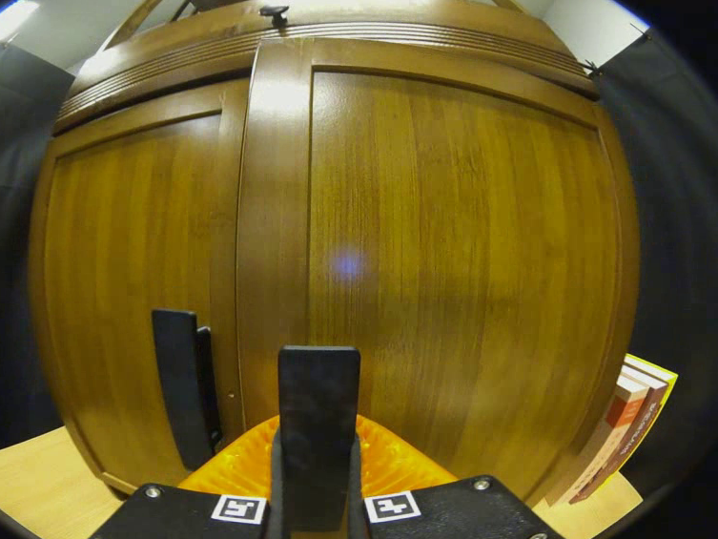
What's the straight distance from pixel (413,51) over to pixel (455,445) in cm? A rough figure will do.
Answer: 33 centimetres
Does pixel (344,251) lie beyond 30 centimetres of the camera?
Answer: no
What's the range from the camera to pixel (397,378) in cm? A rough figure will do.
Answer: 18 centimetres
So how far away from us is pixel (278,228) in this picture in cm? A rough figure will do.
Answer: 16 centimetres
How far off is pixel (413,51) from whoever took this picture in cm? A rough figure will do.
Answer: 17 centimetres
Estimate the camera's range to pixel (455,445). Use cm. A rough figure will do.
Answer: 18 centimetres
Please tell me the depth of pixel (392,381) as seen from the camera. Use cm. A rough figure will do.
Answer: 18 centimetres
